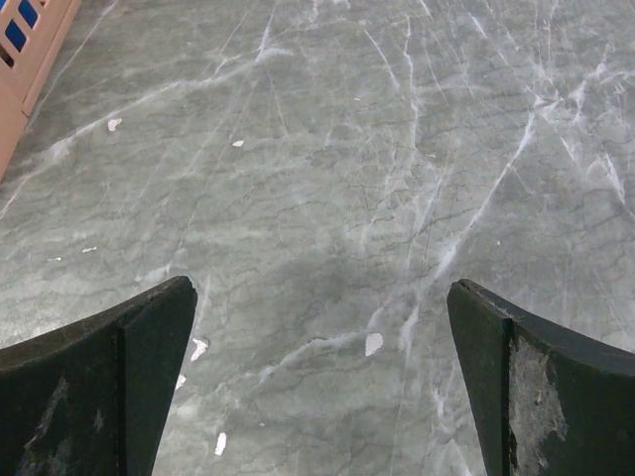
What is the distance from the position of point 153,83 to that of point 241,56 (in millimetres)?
58

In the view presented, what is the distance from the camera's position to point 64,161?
24.5 centimetres

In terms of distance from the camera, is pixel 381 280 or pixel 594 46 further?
pixel 594 46

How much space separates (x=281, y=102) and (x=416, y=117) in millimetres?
81

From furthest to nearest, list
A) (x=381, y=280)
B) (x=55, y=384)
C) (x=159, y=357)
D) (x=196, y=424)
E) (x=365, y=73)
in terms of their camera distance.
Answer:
(x=365, y=73) → (x=381, y=280) → (x=196, y=424) → (x=159, y=357) → (x=55, y=384)

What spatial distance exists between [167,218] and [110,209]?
31 mm

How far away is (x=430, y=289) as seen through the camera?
7.94 inches

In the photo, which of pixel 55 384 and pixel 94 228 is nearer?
pixel 55 384

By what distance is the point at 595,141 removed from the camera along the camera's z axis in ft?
0.778

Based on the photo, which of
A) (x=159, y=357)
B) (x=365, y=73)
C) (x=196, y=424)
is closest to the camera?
(x=159, y=357)

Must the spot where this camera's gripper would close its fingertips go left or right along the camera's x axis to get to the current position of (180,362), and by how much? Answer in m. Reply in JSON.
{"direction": "left", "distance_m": 0.045}

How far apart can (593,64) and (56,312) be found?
0.337 metres

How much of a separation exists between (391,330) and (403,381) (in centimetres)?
2.2

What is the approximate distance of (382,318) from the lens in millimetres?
196

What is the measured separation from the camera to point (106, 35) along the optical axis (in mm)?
293

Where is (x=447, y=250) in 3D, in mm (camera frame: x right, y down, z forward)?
(65, 6, 210)

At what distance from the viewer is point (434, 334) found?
192mm

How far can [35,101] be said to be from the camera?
266mm

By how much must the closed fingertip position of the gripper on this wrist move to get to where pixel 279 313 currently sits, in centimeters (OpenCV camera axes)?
(-1.9, 1.7, 5.0)

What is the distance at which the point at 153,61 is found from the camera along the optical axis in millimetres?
279

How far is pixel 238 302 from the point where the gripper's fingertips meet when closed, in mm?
67

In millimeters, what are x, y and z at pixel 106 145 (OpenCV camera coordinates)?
(-120, -53, 250)

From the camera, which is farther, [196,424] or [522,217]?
[522,217]

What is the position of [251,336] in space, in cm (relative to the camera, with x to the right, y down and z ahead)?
(-2.9, 4.4, 19.5)

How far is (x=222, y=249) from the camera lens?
0.709 feet

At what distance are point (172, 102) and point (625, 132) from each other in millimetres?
268

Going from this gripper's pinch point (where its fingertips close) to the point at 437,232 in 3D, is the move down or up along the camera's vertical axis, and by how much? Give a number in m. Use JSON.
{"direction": "up", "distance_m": 0.021}
